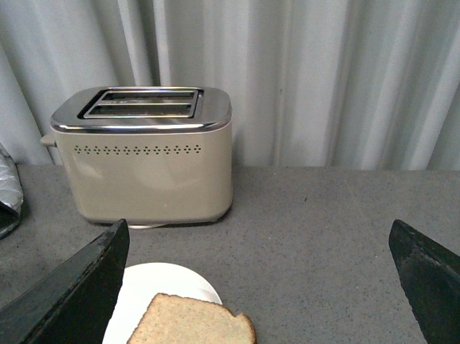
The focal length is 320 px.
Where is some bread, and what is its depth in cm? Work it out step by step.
Pixel: (174, 319)
Opposite edges: (141, 318), (249, 318)
Apparent size = 249 - 141 = 108 px
Real size ≈ 12.3 cm
Depth = focal length × real size / apparent size = 320 × 12.3 / 108 = 36.4 cm
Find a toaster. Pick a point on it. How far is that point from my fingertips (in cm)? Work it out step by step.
Where the fingertips would meet: at (251, 228), depth ≈ 10.0 cm
Toaster: at (145, 150), depth ≈ 42.1 cm
Ahead = object depth - fingertip depth = 42.1 - 10.0 = 32.1 cm
Right of the fingertips ≈ -11.6 cm
Down from the fingertips ≈ -3.0 cm
Distance = √(ahead² + right² + down²) = √(32.1² + (-11.6)² + (-3.0)²) = 34.3 cm
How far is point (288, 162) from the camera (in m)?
0.690
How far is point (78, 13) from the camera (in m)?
0.512
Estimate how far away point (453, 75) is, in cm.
54.6
